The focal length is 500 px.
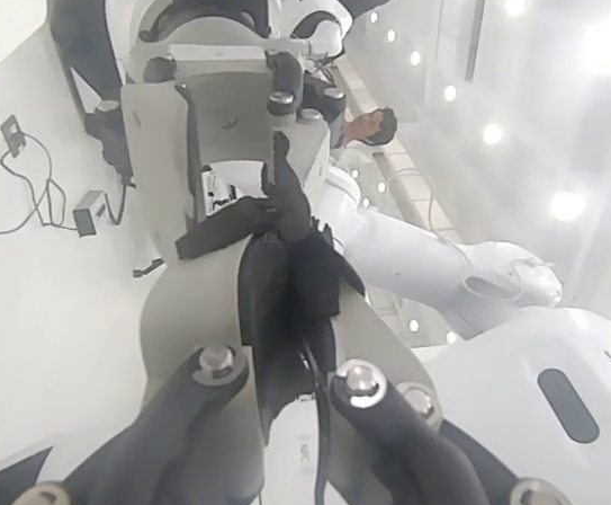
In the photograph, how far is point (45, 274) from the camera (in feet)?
6.403

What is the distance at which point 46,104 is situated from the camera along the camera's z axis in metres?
2.119

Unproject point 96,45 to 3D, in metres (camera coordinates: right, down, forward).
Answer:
(-0.930, -0.912, 2.218)

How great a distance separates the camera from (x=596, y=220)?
188.26 inches

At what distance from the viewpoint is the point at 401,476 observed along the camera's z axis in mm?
79

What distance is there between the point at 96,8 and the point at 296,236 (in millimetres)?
2491

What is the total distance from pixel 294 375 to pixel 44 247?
2.119 metres

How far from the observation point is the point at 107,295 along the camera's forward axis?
2.566m

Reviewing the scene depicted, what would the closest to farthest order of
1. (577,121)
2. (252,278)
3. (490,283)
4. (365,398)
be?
(365,398), (252,278), (490,283), (577,121)

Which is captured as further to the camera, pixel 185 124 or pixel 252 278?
pixel 185 124

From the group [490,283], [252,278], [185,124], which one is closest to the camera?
[252,278]

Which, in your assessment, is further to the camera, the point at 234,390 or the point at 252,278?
the point at 252,278

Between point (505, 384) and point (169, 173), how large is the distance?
395 mm

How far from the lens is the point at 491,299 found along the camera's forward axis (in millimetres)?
609

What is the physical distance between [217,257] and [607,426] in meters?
0.397

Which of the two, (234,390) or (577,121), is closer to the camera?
(234,390)

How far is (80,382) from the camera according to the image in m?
2.169

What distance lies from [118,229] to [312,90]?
111.34 inches

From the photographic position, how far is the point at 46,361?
6.224 feet

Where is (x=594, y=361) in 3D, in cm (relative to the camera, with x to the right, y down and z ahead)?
(24.7, 9.4, 43.1)

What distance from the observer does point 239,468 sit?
92 mm

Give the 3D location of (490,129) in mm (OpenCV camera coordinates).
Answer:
(2124, -1413, 5794)

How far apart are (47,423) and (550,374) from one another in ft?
6.236
